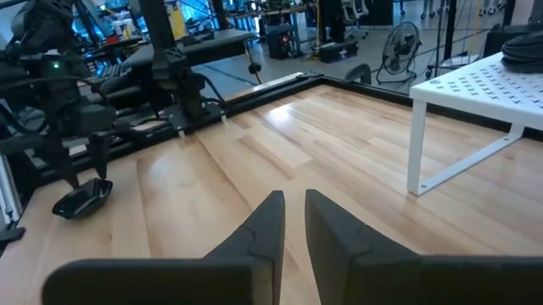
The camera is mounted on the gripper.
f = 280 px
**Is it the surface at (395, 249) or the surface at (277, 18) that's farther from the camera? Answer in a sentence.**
Of the surface at (395, 249) and the surface at (277, 18), the more distant from the viewpoint is the surface at (277, 18).

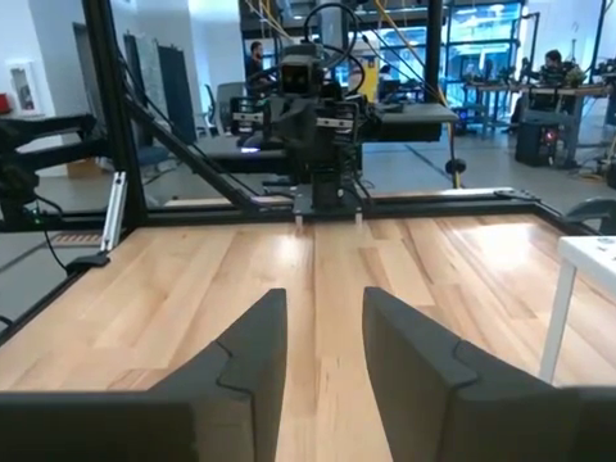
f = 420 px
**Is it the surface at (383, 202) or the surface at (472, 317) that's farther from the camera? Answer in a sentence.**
Of the surface at (383, 202) and the surface at (472, 317), the more distant from the viewpoint is the surface at (383, 202).

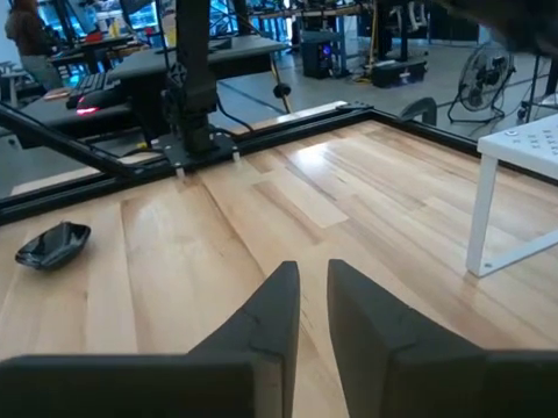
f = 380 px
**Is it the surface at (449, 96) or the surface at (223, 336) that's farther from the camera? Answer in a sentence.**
Of the surface at (449, 96) and the surface at (223, 336), the more distant from the viewpoint is the surface at (449, 96).

